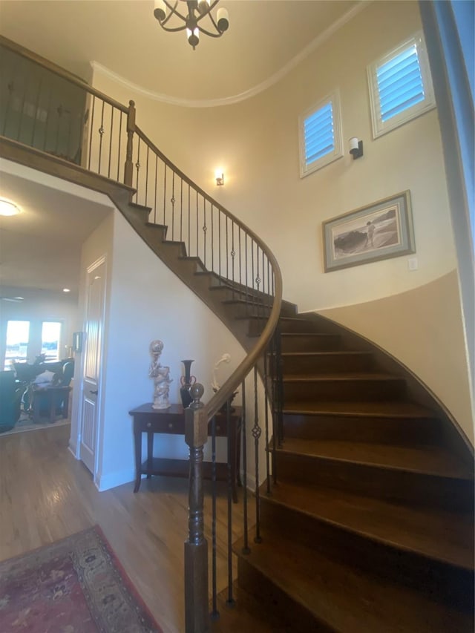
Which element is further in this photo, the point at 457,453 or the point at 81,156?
the point at 81,156

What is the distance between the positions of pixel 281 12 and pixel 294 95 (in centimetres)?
86

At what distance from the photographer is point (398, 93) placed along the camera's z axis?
2.93 m

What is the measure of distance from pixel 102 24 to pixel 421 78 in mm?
3947

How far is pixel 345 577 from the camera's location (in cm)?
123

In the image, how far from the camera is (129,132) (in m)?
3.08

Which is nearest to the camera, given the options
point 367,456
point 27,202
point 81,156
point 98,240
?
point 367,456

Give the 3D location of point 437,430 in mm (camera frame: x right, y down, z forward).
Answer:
(1287, 731, 1760)

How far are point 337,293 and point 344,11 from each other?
3.53 meters

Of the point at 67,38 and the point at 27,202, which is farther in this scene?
the point at 67,38

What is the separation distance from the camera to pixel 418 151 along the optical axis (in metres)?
2.72

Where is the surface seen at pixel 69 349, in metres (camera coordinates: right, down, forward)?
(-5.95, 1.16, 9.68)

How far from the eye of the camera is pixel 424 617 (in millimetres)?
1032

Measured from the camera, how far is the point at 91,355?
10.6 feet

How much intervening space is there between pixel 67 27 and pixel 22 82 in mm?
1548

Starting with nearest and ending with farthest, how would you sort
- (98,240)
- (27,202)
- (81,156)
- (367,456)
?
1. (367,456)
2. (27,202)
3. (98,240)
4. (81,156)

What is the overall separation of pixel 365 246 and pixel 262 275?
140 cm

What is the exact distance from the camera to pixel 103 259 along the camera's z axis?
9.93ft

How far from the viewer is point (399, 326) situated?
233 centimetres

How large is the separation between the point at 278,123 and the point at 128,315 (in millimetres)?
3636

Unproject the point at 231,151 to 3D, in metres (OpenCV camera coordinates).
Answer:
(-0.09, -2.71, 4.50)

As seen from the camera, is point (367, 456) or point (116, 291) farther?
point (116, 291)

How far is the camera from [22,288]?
7.12m
